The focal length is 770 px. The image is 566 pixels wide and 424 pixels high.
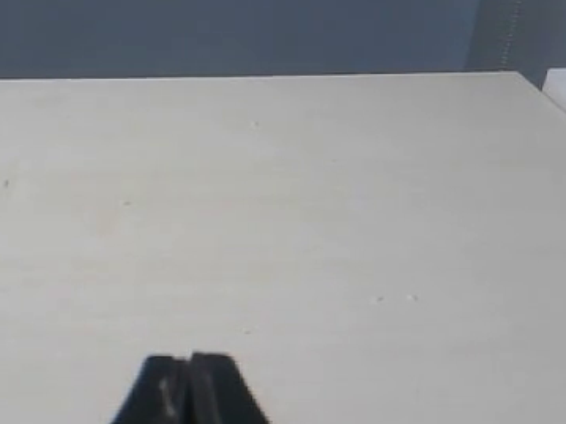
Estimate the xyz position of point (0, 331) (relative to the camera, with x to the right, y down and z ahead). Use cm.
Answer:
(-14.4, 6.2, 38.7)

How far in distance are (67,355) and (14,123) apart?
0.267 metres

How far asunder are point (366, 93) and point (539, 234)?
0.722ft

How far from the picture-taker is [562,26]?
3.520ft

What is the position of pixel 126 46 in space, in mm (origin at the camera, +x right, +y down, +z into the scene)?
(-186, -198, 911)

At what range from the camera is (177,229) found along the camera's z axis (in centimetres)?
47.9

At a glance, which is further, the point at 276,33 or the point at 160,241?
the point at 276,33

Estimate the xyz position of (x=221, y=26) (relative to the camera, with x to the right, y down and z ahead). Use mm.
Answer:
(-74, -225, 935)

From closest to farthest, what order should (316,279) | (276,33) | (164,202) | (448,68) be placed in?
1. (316,279)
2. (164,202)
3. (276,33)
4. (448,68)

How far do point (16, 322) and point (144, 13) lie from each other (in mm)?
582

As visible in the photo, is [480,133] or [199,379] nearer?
[199,379]

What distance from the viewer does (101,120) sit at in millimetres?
596

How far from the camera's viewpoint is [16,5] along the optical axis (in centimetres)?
84.9

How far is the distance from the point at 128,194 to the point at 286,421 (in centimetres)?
21.2

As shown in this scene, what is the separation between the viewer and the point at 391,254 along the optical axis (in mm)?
477

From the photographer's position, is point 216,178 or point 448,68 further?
point 448,68

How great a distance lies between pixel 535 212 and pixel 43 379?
0.335 m

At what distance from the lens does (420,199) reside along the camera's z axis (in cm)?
53.4

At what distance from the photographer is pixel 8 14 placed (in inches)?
33.51

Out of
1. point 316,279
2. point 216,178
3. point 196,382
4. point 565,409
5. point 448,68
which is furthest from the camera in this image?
point 448,68

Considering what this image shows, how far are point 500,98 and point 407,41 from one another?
0.359m

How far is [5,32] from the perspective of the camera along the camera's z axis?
0.860m

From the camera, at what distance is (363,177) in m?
0.555
